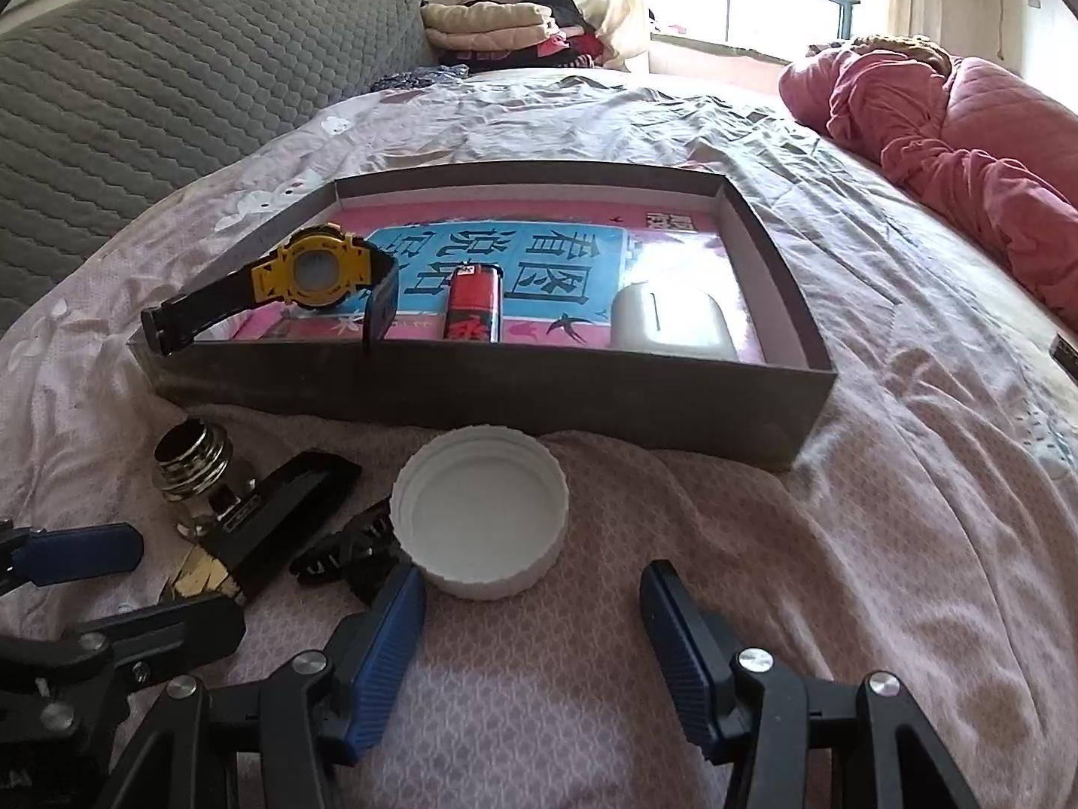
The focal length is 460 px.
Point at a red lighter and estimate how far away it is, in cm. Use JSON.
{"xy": [475, 286], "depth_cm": 19.0}
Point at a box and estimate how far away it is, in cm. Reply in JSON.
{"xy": [756, 409], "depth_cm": 12.7}
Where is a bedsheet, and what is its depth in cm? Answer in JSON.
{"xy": [559, 762], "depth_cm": 8.9}
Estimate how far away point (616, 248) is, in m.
0.236
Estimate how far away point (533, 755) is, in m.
0.091
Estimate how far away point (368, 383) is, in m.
0.148
